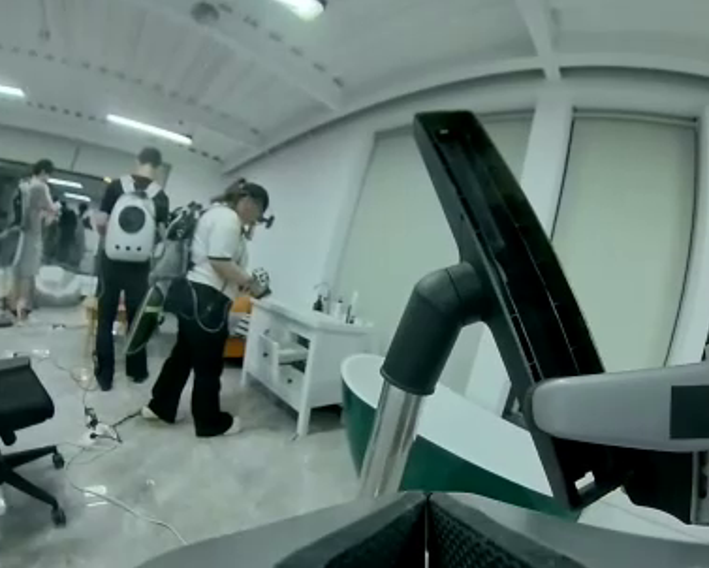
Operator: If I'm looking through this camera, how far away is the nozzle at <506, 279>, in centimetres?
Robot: About 14.8cm.
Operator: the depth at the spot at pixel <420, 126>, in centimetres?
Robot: Roughly 19.2cm from the viewpoint.
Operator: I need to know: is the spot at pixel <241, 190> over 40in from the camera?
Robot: Yes
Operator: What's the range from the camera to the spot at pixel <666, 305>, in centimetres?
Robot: Estimated at 91.3cm.
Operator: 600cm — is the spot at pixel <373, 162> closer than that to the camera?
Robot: Yes
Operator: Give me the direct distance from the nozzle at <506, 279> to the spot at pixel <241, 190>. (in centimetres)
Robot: About 175.7cm apart.
